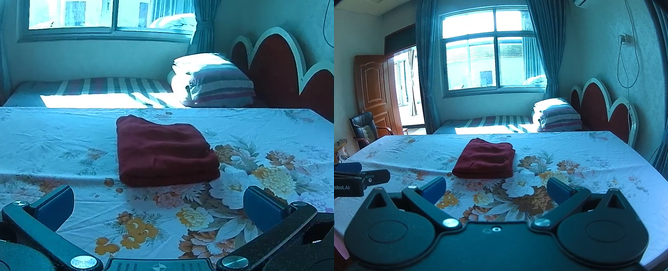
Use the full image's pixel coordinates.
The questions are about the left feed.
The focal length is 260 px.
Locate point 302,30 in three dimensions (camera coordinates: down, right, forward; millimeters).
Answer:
(-700, 924, 1480)

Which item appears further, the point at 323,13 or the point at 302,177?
the point at 323,13

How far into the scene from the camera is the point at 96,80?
215.9 cm

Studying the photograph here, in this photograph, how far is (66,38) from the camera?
6.566 feet

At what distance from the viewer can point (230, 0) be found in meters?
2.118

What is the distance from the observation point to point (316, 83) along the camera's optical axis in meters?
1.342

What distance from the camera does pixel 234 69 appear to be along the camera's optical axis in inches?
69.92

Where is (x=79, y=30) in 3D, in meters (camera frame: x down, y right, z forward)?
(-0.914, -0.763, 2.047)

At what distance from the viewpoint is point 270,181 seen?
1.939ft

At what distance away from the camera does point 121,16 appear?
2.163 meters

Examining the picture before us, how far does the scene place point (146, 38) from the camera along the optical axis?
2.203m

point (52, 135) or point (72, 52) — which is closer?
point (52, 135)

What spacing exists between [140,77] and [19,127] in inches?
67.25

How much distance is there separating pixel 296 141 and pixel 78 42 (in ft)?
6.289

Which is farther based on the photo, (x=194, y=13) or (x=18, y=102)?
(x=194, y=13)

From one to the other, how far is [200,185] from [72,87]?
5.521 ft

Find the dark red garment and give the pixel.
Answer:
(165, 151)

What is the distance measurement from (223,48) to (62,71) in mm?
1498
